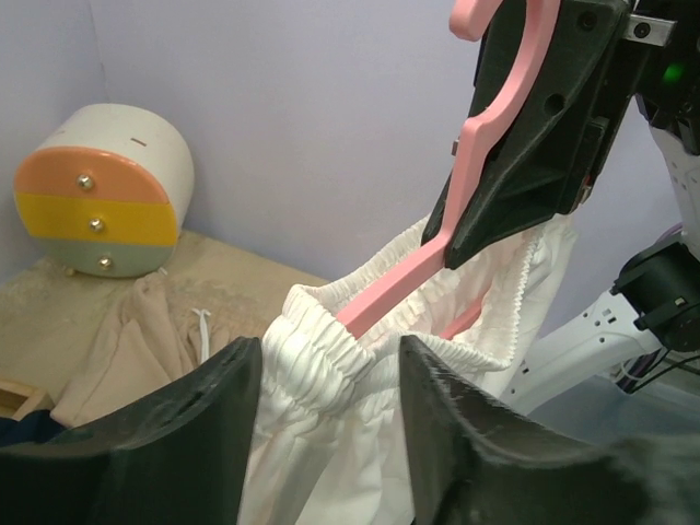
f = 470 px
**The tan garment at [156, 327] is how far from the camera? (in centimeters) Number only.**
69.3

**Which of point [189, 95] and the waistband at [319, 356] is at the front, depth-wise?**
waistband at [319, 356]

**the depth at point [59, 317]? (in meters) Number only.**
0.737

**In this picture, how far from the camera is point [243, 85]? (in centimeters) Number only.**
76.8

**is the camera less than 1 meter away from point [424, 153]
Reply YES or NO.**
YES.

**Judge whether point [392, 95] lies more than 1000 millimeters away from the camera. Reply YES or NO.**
NO.

